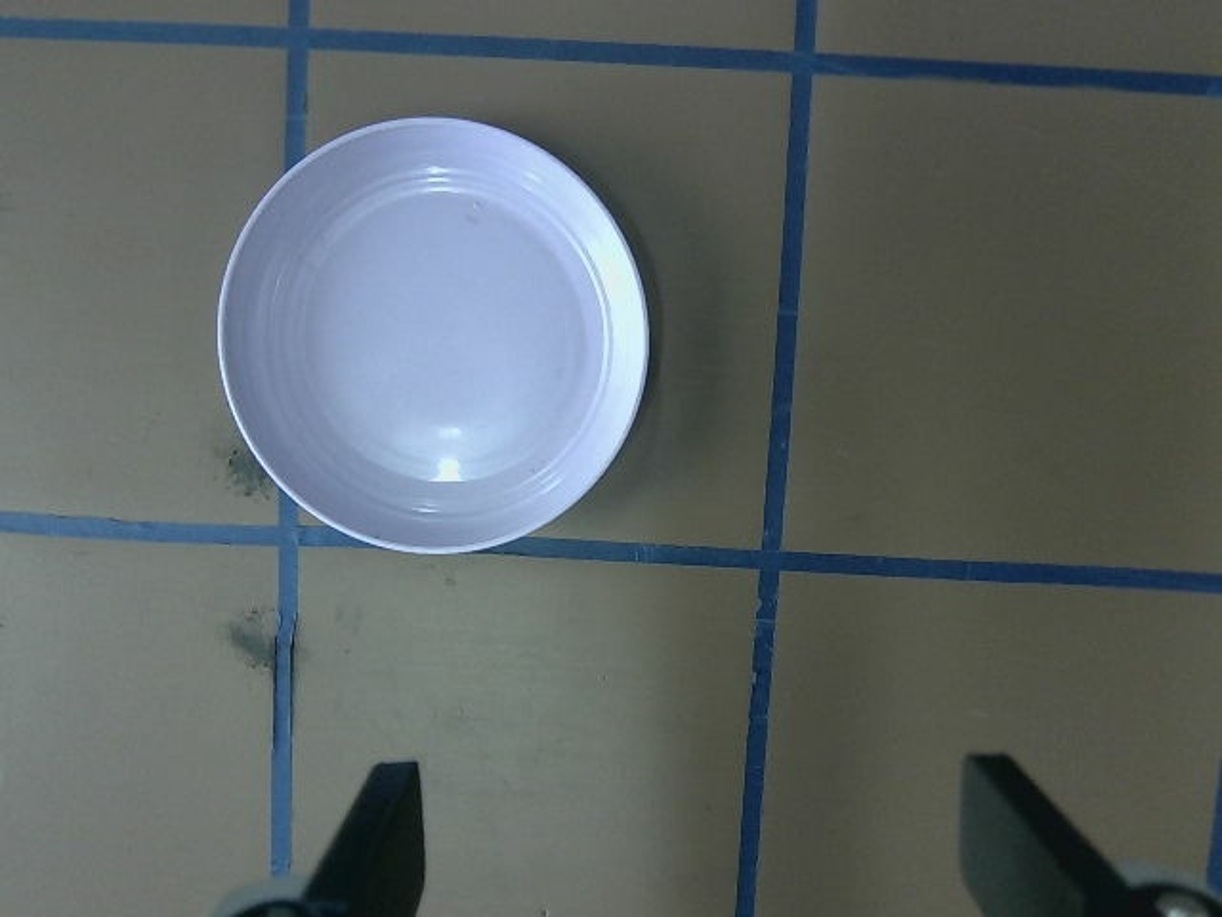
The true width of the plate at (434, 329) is twenty centimetres.
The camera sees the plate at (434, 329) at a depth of forty-three centimetres.
